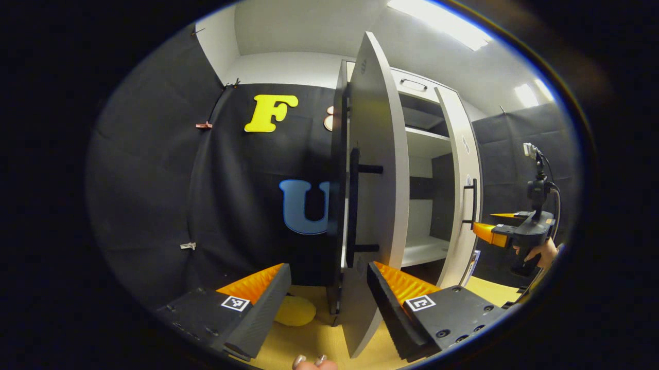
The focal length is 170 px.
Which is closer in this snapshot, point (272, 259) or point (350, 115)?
point (350, 115)

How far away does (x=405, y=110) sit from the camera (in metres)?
0.558

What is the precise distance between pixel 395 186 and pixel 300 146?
29.41 inches

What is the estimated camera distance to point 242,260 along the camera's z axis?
0.682 m

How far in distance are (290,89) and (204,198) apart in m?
0.852

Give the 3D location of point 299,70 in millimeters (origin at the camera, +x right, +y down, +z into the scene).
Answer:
(-200, -918, 839)

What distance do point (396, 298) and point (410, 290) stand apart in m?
0.014

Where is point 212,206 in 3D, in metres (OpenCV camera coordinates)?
(-0.553, 0.102, 0.643)

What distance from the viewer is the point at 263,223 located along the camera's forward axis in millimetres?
747

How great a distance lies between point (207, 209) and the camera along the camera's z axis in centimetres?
62.5

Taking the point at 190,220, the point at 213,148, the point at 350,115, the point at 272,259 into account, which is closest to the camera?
the point at 350,115

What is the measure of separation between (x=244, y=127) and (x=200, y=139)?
0.248m

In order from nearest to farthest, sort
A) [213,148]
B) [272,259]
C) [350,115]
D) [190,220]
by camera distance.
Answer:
[350,115], [190,220], [213,148], [272,259]

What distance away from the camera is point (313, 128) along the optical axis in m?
0.843

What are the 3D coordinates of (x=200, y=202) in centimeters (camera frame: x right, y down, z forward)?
(-60.4, 7.8, 60.3)

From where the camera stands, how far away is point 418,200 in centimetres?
69.3

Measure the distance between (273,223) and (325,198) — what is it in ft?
0.974

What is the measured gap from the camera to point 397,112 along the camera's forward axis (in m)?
0.151

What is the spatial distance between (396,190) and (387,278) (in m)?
0.088

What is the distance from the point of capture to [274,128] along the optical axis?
78.2cm

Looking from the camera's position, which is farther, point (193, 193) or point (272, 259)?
point (272, 259)

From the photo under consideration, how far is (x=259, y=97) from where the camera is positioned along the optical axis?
75.9 cm

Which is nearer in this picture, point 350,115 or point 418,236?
point 350,115
